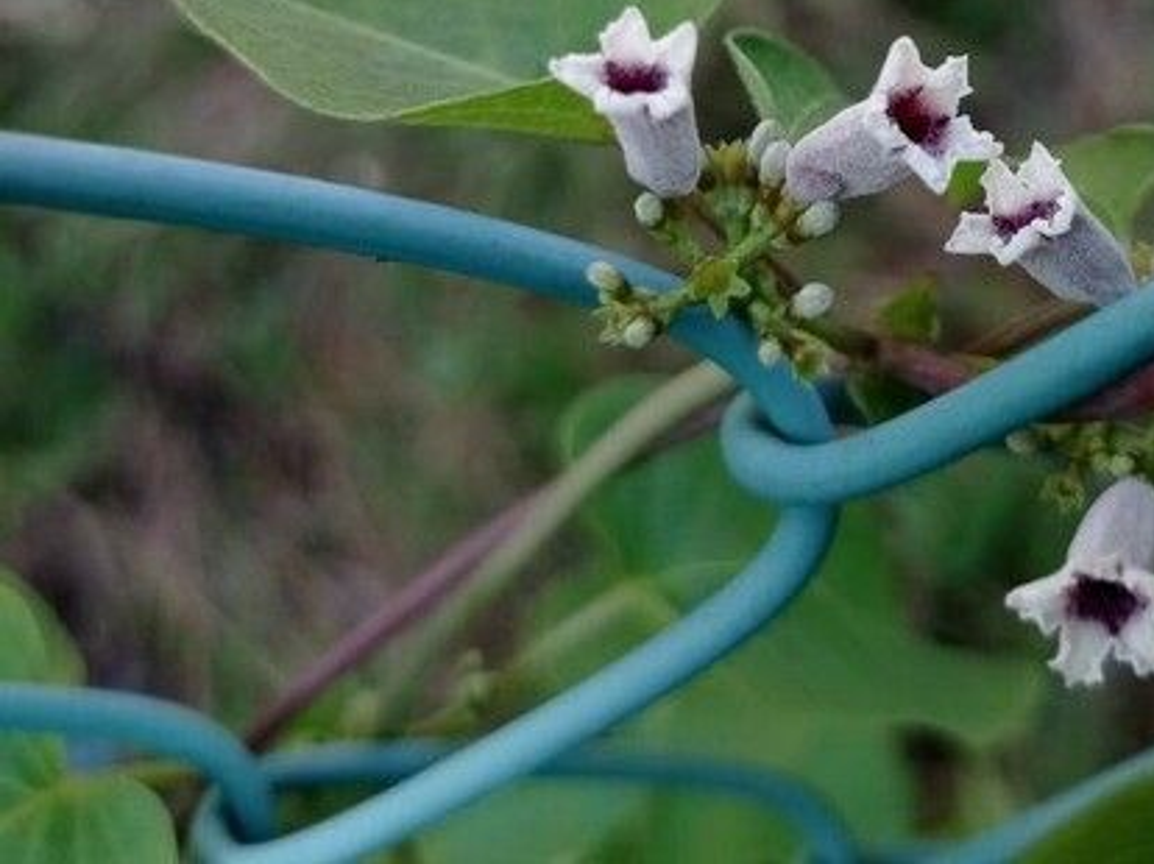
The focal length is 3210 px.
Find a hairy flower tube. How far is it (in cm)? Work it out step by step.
Pixel: (893, 132)
Endpoints: (787, 185), (968, 93)
Size in pixels = sqrt((968 - 787)^2 + (185 - 93)^2) = 203 px
Actual size: about 1.1 cm
Depth = focal length * actual size / size in pixels = 3210 * 1.1 / 203 = 17.4 cm
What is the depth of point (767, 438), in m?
0.175
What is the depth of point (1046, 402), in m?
0.159
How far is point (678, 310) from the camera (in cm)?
16.6
